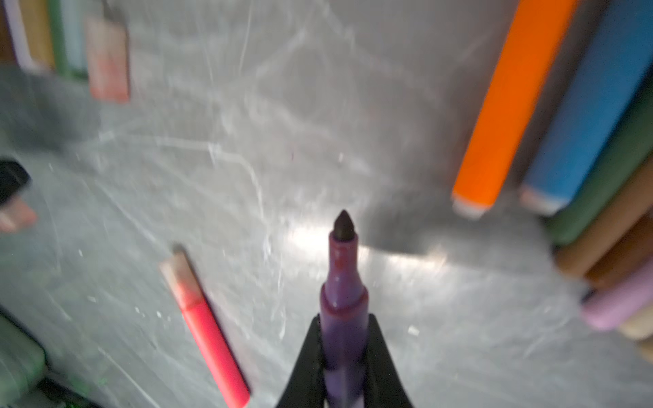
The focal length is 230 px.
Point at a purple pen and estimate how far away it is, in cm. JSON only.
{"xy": [350, 339], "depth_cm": 6.3}
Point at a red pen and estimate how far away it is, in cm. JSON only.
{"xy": [175, 268], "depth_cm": 16.0}
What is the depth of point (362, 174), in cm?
11.1
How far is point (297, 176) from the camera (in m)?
0.121
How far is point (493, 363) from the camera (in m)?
0.122
